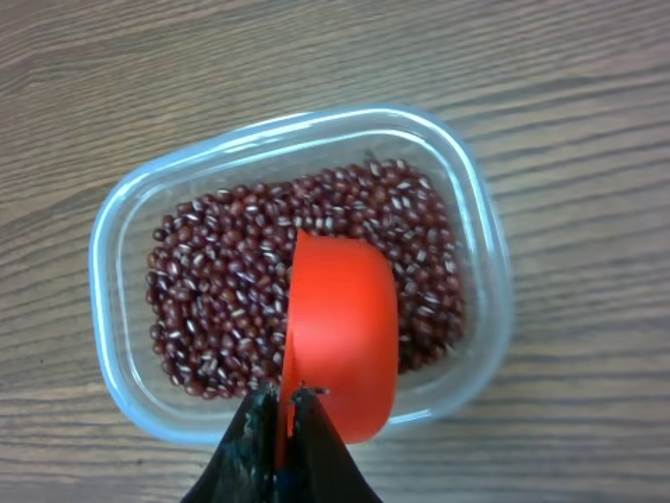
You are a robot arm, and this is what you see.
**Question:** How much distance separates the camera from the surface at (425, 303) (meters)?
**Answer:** 0.188 meters

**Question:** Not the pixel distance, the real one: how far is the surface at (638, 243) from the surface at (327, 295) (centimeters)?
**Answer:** 16.6 centimeters

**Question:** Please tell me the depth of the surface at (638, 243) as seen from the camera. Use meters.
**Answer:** 0.213 meters

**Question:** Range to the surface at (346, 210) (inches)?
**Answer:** 7.9 inches

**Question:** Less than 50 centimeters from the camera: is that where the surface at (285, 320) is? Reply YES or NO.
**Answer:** YES

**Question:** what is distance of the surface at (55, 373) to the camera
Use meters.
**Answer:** 0.259 meters

